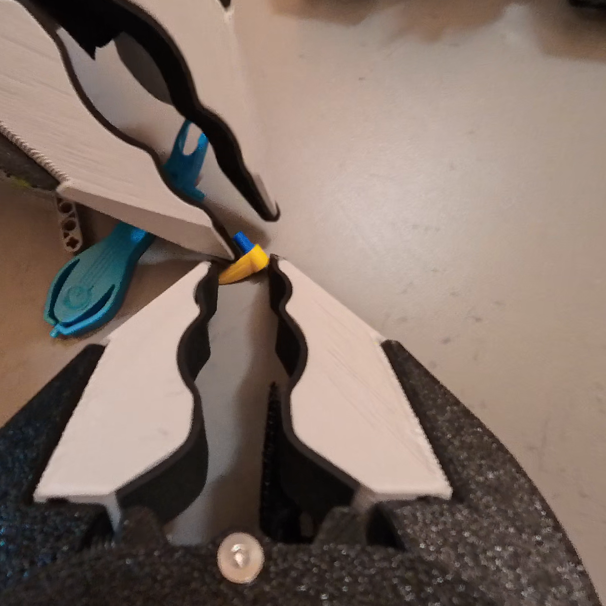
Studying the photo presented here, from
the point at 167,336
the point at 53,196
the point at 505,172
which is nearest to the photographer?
the point at 167,336

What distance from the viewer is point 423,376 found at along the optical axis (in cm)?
8.9

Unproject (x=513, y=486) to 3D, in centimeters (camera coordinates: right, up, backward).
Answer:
(3.3, -2.9, -7.0)

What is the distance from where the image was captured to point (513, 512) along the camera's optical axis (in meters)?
0.07

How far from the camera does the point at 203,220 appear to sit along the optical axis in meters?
0.12

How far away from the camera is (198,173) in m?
0.16

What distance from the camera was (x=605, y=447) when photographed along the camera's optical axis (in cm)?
15.1

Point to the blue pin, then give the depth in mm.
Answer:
[241, 239], 149 mm

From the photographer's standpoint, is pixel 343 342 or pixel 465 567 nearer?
pixel 465 567

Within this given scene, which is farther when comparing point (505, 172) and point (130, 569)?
point (505, 172)

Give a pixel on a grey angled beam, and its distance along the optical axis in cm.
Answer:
(70, 222), 14.7 cm

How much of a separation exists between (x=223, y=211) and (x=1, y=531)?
12.9 cm

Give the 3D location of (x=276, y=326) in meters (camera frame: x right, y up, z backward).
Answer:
(-0.011, -0.009, -0.150)

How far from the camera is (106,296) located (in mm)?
140

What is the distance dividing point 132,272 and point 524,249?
0.15 metres

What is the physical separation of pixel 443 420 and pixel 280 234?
101 millimetres

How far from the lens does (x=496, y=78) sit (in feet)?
0.61

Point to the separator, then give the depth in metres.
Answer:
(92, 284), 0.138 metres

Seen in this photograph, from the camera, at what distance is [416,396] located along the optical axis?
0.276 ft

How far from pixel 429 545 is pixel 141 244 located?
0.13 meters
